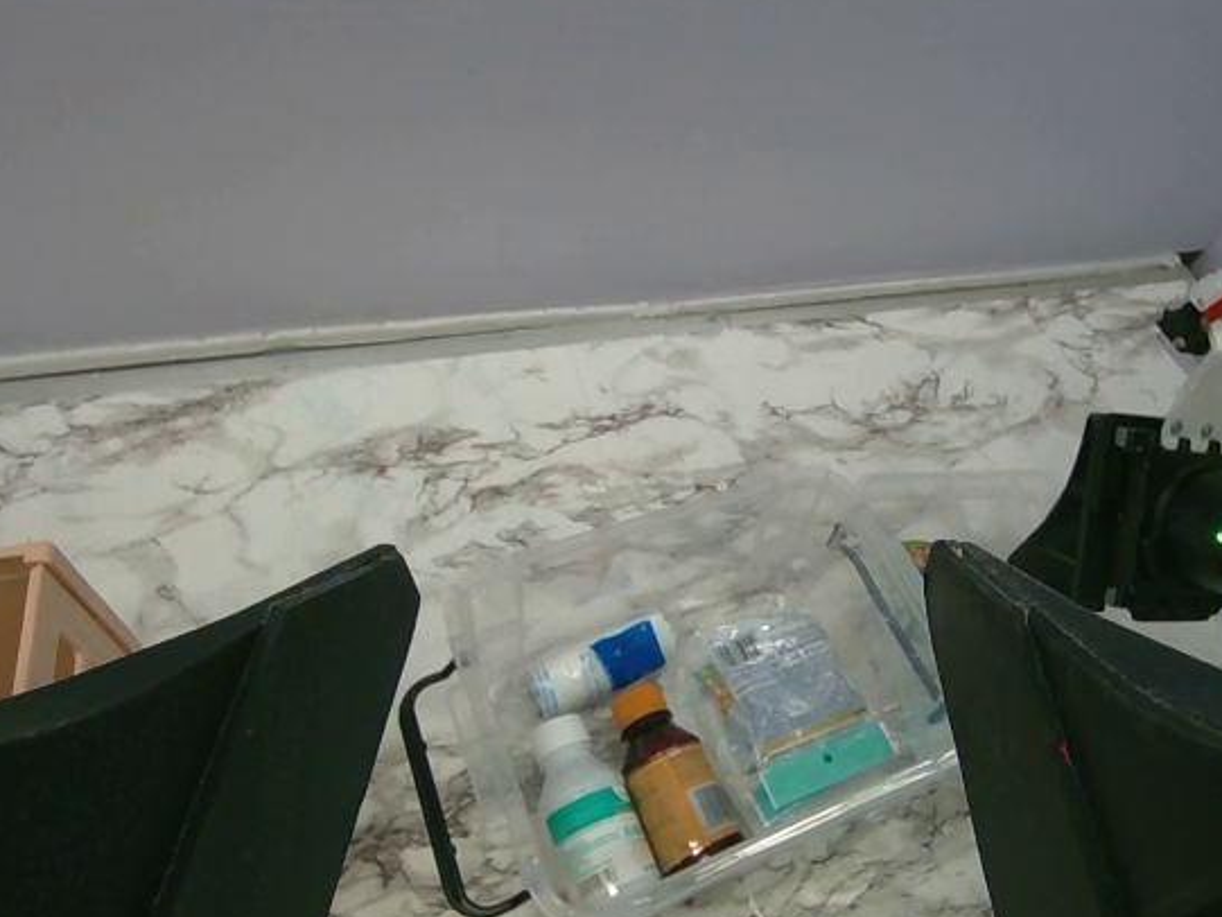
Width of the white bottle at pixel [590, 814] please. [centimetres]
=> 4.0 centimetres.
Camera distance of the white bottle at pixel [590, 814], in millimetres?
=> 420 millimetres.
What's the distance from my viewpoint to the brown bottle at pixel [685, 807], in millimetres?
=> 429 millimetres.
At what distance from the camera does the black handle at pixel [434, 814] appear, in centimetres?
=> 41.4 centimetres.
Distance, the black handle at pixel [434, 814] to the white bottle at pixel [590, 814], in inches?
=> 2.9 inches.
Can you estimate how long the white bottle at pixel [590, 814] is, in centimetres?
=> 8.8 centimetres.
